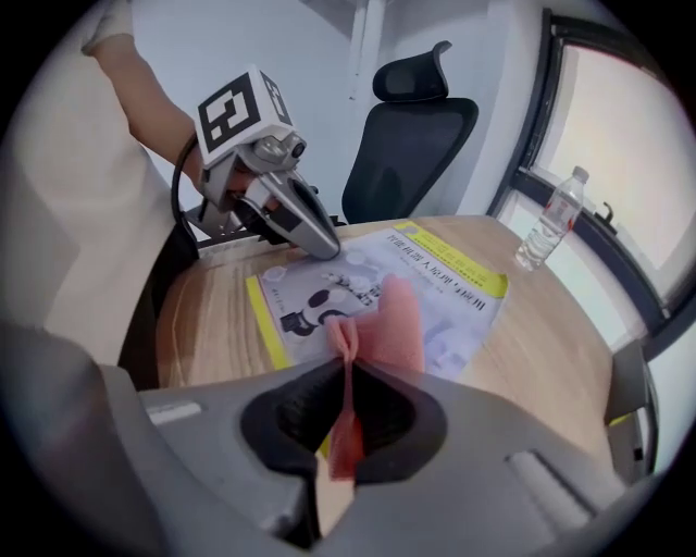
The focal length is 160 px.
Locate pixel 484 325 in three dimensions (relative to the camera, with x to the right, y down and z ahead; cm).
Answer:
(13.2, 4.8, 13.1)

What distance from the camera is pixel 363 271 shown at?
17.7 cm

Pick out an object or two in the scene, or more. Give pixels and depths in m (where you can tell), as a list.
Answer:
- pink cloth (393, 316)
- book (446, 284): 0.170 m

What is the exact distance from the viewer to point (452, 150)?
0.255 m

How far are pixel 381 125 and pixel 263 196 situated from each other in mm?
601

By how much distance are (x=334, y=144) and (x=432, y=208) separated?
876mm

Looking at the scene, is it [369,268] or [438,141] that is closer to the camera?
[369,268]

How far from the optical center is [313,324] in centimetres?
13.0

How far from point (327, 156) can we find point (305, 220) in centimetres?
126.4

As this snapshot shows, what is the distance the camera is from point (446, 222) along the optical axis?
0.322 meters

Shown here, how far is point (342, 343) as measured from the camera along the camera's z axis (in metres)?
0.121

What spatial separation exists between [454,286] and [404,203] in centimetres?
31.9

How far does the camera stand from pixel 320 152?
103.1 cm

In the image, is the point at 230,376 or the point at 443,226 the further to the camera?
the point at 443,226

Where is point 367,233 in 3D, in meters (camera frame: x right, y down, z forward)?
(0.028, -0.071, 0.260)

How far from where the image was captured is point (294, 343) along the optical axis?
11.8 centimetres

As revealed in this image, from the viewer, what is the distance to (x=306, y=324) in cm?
12.9

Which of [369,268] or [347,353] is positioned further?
[369,268]
